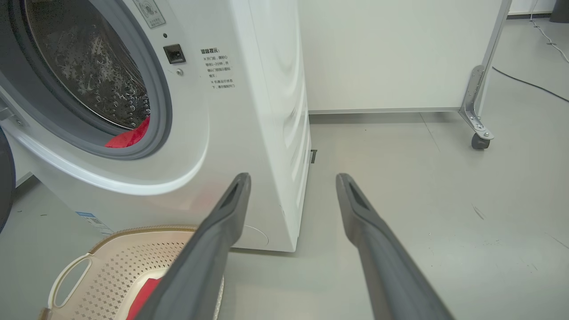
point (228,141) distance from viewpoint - 29.3 centimetres.
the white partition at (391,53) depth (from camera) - 65.9 centimetres.
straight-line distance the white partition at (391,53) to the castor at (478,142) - 37.7 centimetres.
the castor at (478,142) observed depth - 62.9 centimetres.
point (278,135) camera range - 34.1 centimetres.
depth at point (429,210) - 51.9 centimetres.
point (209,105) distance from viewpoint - 26.1 centimetres.
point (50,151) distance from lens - 40.0 centimetres.
